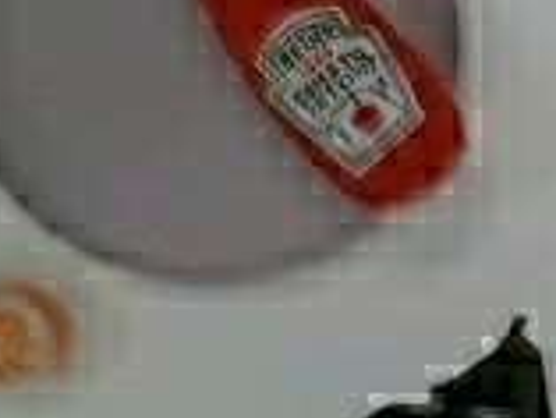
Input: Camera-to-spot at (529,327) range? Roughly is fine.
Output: Roughly 54 centimetres
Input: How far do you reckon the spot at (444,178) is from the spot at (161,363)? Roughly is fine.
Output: Roughly 17 centimetres
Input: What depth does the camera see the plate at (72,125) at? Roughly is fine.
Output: Roughly 56 centimetres
